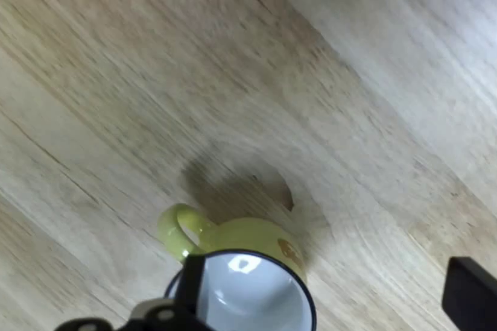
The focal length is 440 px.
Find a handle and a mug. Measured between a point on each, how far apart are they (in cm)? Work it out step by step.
Handle: at (180, 216), depth: about 29.2 cm
Mug: at (253, 234), depth: about 28.8 cm
Difference across the image: about 4.9 cm
Depth difference = 29.2 - 28.8 = 0.4 cm
Distance = sqrt(difference across the image^2 + depth difference^2) = sqrt(4.9^2 + 0.4^2) = 4.9 cm
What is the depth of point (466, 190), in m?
0.316
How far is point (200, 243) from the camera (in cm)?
28.9
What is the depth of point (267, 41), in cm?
30.0
